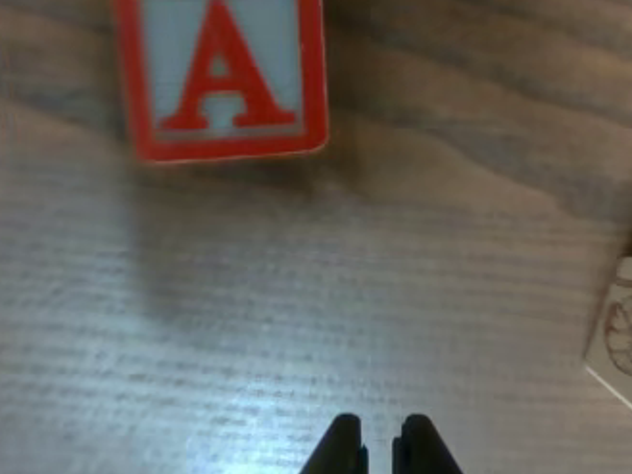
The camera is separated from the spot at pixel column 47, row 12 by 12 centimeters.
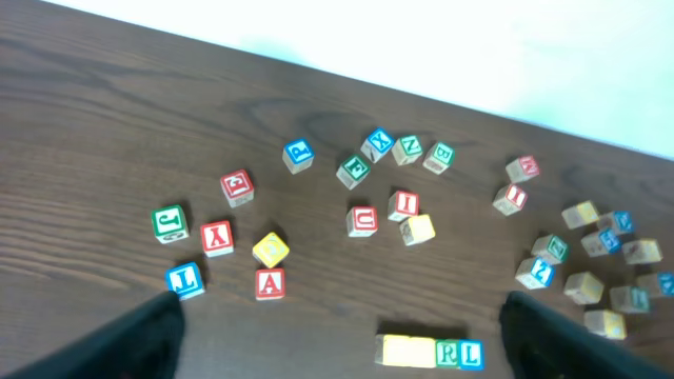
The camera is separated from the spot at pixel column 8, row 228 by 36 centimeters.
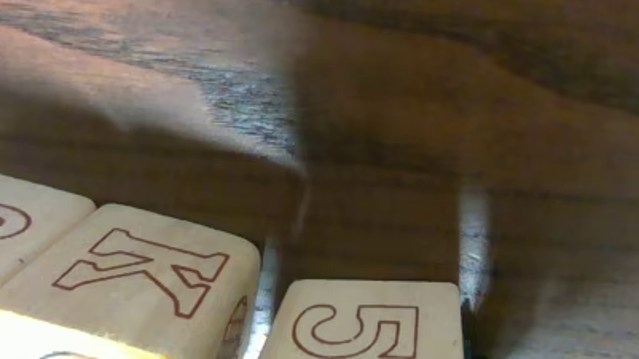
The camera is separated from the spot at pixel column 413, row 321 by 8 centimeters.
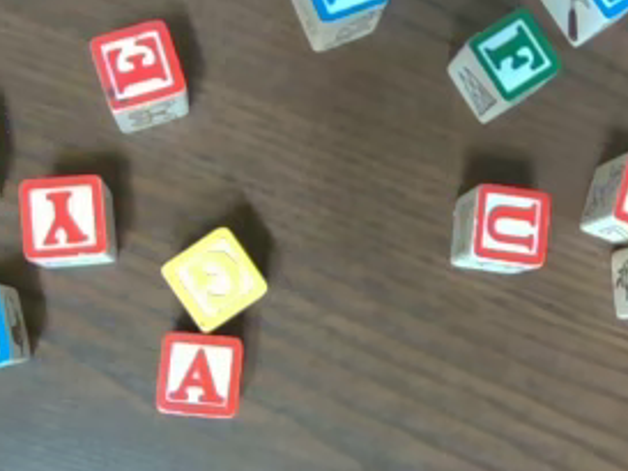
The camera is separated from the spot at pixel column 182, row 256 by 28 centimeters.
